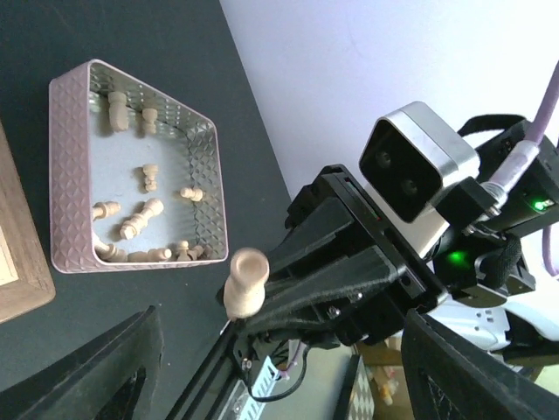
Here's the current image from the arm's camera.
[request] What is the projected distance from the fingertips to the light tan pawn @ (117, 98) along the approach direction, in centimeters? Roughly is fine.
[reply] In the pointing direction, the distance still to close between the jaws and the light tan pawn @ (117, 98) is 27 cm.
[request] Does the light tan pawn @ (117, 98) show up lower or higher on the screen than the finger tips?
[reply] In the picture, the light tan pawn @ (117, 98) appears higher than the finger tips.
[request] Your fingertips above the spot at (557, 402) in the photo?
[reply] Yes.
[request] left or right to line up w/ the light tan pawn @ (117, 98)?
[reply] Relative to the gripper, the light tan pawn @ (117, 98) is on the left.
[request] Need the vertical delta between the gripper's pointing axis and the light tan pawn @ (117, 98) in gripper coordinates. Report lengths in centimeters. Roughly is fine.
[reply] According to the wrist camera, the light tan pawn @ (117, 98) sits relative to the claw's center line at 3 cm up.
